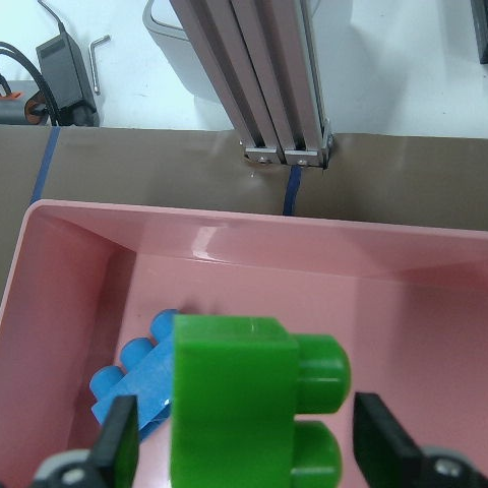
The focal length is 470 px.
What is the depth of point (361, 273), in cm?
33.8
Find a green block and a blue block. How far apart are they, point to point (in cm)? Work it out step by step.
Green block: pixel (246, 375), depth ≈ 13.7 cm
Blue block: pixel (147, 363), depth ≈ 34.3 cm
Difference across the image ≈ 7.4 cm
Depth difference = 34.3 - 13.7 = 20.6 cm
Distance = sqrt(difference across the image^2 + depth difference^2) = sqrt(7.4^2 + 20.6^2) = 21.9 cm
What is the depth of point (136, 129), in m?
0.445
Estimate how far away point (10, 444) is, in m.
0.325
